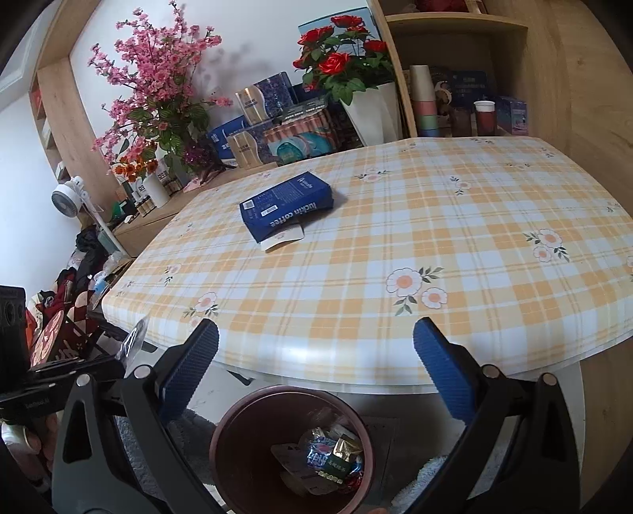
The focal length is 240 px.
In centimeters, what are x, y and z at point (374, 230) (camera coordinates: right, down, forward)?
(7.8, -3.1, 32.6)

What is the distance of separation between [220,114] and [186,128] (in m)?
0.186

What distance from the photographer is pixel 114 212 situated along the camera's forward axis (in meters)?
1.379

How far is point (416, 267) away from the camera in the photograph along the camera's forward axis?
0.254 meters

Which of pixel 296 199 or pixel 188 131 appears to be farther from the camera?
pixel 188 131

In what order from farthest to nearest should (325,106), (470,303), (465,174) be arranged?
(325,106), (465,174), (470,303)

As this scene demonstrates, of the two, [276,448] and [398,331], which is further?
[276,448]

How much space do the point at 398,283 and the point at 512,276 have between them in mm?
130

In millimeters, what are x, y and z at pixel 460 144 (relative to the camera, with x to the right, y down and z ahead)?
(350, -268, 477)

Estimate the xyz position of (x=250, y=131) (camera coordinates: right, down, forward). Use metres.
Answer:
(-0.259, -0.471, 0.836)

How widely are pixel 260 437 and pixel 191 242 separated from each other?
444 millimetres

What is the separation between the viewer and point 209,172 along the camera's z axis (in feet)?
3.547

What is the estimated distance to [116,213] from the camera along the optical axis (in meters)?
1.384

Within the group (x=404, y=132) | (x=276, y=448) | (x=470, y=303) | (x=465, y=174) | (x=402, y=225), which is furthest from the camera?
(x=404, y=132)

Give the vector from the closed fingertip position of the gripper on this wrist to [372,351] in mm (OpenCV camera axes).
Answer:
(48, 51, 72)

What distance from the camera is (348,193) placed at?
1.407 feet

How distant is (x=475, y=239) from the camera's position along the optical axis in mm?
250

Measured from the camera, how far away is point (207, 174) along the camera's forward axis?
1.077 m

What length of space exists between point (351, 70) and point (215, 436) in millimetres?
826

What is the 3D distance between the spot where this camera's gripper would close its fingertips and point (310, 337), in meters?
0.112

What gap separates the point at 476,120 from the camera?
51.4cm

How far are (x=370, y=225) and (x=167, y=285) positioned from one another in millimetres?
378

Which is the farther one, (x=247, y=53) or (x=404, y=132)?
(x=247, y=53)

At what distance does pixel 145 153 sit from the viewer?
0.918 m

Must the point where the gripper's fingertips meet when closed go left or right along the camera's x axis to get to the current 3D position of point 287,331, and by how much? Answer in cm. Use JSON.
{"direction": "left", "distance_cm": 3.2}

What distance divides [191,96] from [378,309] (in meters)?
1.193

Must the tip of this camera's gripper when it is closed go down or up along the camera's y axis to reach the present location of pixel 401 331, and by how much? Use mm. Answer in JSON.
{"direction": "down", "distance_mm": 34}
